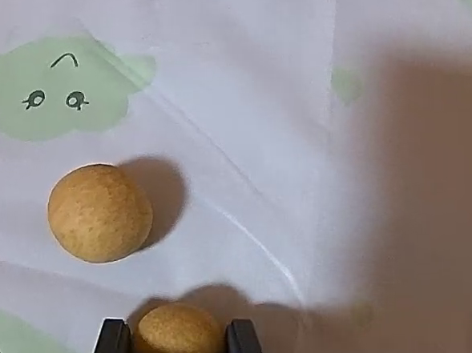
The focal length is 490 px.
Looking at a transparency of this image from its reverse side, is the small tan round fruit located at [99, 213] to the left or right? Answer in JSON. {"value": "right"}
If only the left half of the picture were kept, would the small tan round fruit located at [99, 213] be cropped out? Answer in JSON. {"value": "no"}
